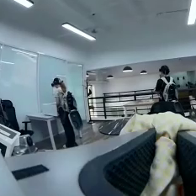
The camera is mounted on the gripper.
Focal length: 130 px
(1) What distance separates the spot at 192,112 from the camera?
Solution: It's about 396 centimeters away.
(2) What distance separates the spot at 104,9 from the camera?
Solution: It's about 417 centimeters away.
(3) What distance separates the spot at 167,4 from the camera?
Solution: It's about 310 centimeters away.
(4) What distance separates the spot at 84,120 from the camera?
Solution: It's about 633 centimeters away.
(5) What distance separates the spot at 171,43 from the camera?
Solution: It's about 421 centimeters away.
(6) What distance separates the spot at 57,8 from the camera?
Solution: It's about 399 centimeters away.
